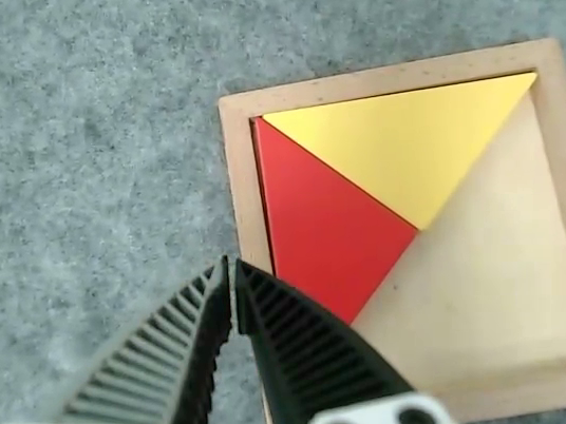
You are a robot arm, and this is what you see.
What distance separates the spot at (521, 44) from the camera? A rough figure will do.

approx. 7 in

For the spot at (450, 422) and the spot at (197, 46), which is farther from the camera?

the spot at (197, 46)

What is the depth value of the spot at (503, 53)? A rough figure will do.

approx. 7 in

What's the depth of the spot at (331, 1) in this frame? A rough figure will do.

approx. 7 in

